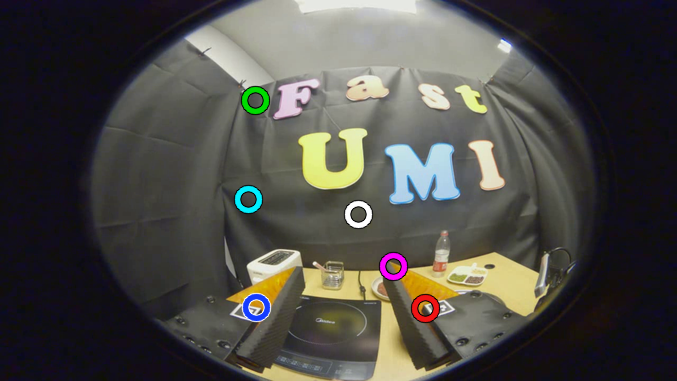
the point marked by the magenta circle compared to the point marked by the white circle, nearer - the point marked by the magenta circle
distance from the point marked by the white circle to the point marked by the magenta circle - 67.5 centimeters
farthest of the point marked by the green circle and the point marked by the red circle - the point marked by the green circle
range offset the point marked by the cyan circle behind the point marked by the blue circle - 80.6 centimeters
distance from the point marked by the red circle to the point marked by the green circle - 149.9 centimeters
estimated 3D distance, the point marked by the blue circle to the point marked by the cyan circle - 93.1 centimeters
